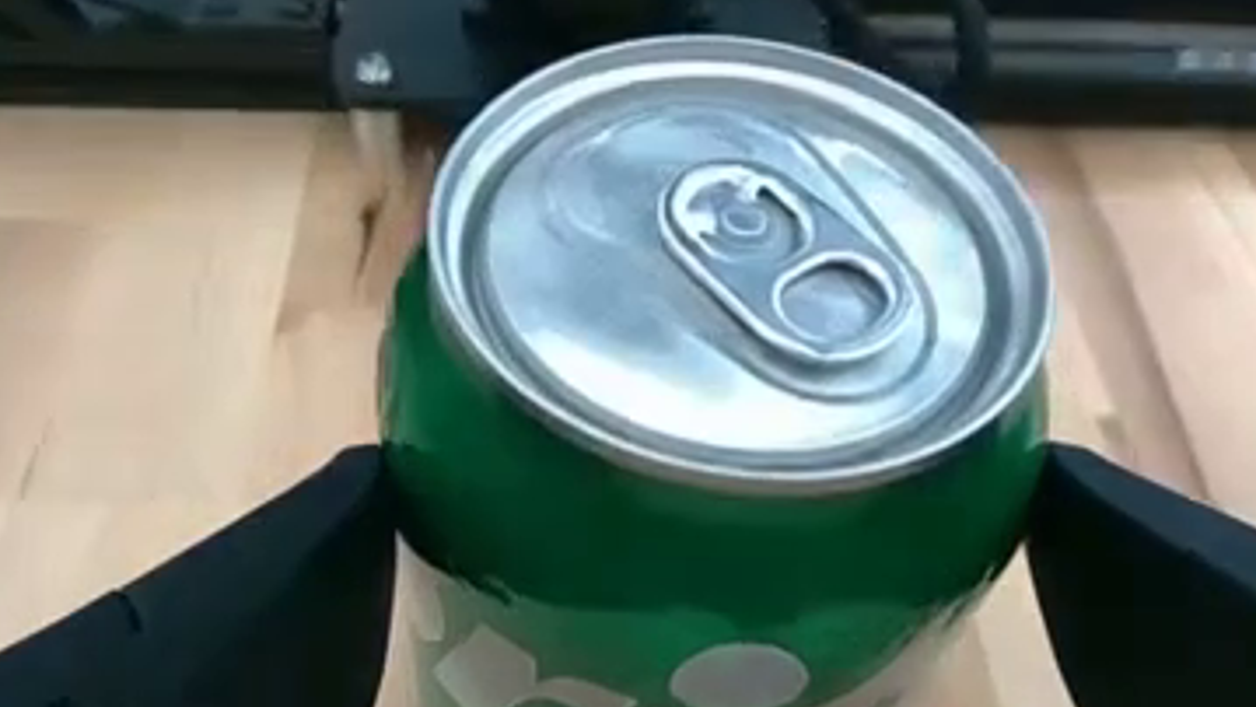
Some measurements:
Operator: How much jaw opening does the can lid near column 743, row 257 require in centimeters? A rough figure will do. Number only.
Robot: 5
